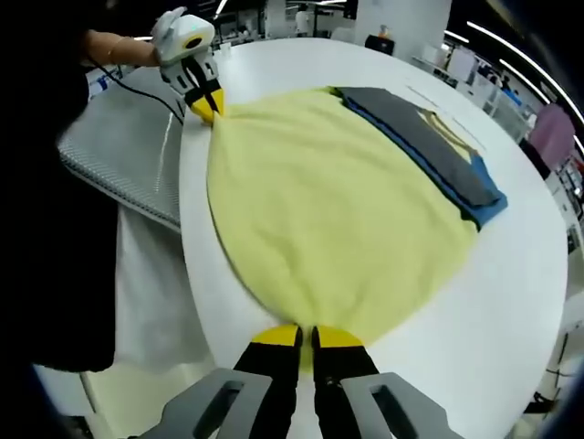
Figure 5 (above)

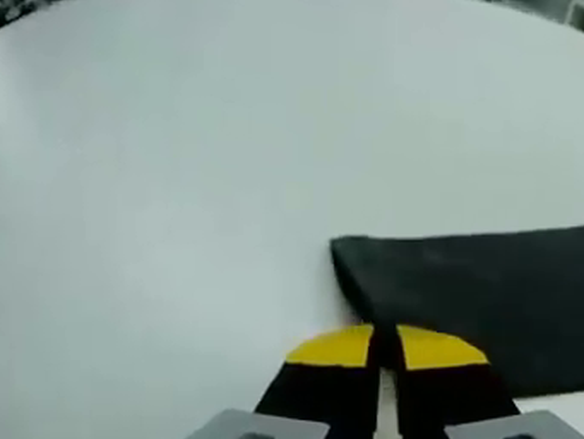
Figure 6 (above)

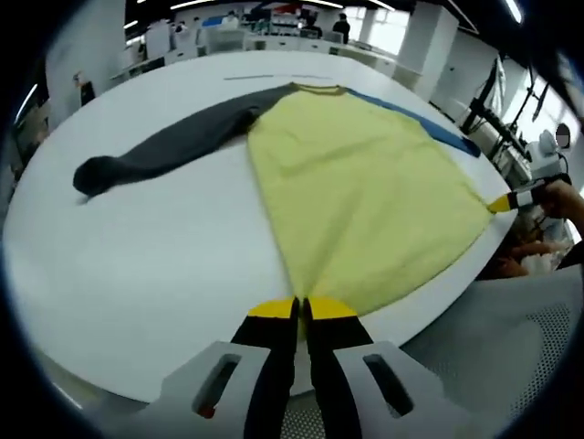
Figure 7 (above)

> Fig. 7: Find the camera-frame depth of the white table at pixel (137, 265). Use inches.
It's roughly 4.5 in from the lens.
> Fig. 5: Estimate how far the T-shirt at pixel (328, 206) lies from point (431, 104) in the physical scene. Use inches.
approx 18.4 in
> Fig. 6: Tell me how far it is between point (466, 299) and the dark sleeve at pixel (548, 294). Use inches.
1.9 in
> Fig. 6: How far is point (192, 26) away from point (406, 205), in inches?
Just about 19.0 in.
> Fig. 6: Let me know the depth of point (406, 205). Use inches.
8.3 in or so.
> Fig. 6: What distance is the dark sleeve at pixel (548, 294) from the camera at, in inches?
The camera is 5.9 in from the dark sleeve at pixel (548, 294).
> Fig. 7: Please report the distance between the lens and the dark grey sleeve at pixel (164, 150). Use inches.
About 7.6 in.
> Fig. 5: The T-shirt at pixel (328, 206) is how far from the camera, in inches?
Its depth is about 6.6 in.
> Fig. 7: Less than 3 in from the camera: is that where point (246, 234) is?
no
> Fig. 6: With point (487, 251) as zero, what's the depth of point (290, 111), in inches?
4.7 in.
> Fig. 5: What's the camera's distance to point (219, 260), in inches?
Looks like 5.6 in.
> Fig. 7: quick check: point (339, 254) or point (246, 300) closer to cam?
Point (246, 300) is closer to the camera.
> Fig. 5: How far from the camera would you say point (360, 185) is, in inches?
Maybe 7.1 in.
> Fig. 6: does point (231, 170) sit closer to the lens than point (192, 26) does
yes
